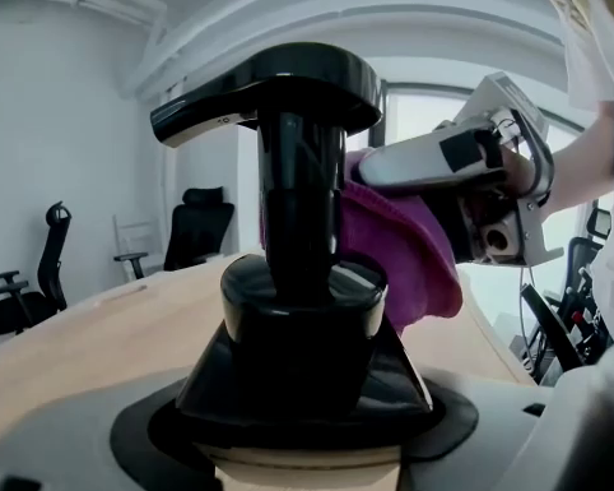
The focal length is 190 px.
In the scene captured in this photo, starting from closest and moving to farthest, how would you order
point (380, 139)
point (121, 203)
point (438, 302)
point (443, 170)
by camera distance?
point (443, 170), point (438, 302), point (380, 139), point (121, 203)

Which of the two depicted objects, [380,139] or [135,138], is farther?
[135,138]

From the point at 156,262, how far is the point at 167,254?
1.433 ft

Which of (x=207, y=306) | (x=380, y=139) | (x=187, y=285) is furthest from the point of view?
(x=380, y=139)

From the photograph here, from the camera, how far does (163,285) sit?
1.187 feet

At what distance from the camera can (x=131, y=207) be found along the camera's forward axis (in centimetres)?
140.3

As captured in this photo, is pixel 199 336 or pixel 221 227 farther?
pixel 221 227

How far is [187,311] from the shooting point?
0.28 m

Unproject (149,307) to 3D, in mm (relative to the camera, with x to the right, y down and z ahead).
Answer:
(-279, 106, 270)

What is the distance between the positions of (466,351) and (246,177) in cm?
152.2

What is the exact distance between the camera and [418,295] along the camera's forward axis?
0.393 ft

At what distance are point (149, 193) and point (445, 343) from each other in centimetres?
228.3

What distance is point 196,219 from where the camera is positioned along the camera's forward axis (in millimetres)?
1286

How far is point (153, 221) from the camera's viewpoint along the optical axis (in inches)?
63.51

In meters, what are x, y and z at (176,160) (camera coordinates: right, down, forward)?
(-1.098, -0.758, 1.398)

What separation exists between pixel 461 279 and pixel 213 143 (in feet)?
5.67

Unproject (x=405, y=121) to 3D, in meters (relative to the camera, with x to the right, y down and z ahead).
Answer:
(0.656, -0.832, 1.119)

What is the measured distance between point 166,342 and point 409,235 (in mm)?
295

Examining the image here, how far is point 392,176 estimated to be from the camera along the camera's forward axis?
0.337ft

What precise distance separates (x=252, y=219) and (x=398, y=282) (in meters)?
1.49

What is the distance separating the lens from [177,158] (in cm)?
141.3

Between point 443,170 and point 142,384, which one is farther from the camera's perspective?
point 142,384

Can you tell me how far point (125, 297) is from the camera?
28.9cm
